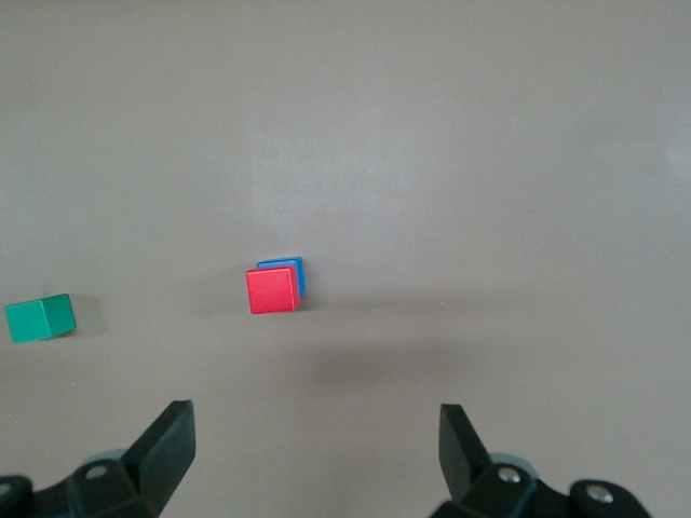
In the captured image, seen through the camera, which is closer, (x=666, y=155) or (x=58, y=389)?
(x=666, y=155)

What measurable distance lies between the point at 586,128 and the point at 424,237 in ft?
0.82

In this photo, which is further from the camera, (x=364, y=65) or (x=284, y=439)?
(x=284, y=439)

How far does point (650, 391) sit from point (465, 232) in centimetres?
33.3

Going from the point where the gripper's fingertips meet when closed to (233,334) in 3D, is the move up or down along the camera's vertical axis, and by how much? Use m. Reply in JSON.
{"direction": "down", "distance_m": 0.039}

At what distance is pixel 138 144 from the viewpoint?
0.55 m

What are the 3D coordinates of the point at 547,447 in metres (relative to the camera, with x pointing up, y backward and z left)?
(-0.256, -0.568, -0.274)

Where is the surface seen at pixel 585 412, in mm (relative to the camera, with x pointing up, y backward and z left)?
(-207, -564, -323)

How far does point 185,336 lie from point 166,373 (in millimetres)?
60

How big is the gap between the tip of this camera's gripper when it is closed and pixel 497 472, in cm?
7.6

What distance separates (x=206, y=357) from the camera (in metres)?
0.57

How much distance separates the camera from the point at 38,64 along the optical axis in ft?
1.77

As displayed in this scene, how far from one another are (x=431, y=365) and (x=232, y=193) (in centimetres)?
34.9

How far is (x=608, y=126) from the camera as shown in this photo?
21.04 inches

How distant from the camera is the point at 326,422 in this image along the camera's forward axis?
57.1cm

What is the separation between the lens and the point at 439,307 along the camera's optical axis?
1.824ft

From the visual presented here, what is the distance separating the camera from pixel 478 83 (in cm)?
53.2

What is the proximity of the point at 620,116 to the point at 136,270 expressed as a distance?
2.184 ft

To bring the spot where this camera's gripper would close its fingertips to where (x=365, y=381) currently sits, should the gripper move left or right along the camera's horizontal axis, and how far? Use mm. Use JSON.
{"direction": "right", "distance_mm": 34}

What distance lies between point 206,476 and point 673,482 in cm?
64.3

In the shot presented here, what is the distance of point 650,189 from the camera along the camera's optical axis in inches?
21.26

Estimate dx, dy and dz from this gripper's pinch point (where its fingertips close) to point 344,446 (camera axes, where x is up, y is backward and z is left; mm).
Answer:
(-196, -409, -6)

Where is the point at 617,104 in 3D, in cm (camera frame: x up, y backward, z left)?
(20.2, -53.2, -34.5)

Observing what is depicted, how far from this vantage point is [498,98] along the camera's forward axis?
53.3 cm
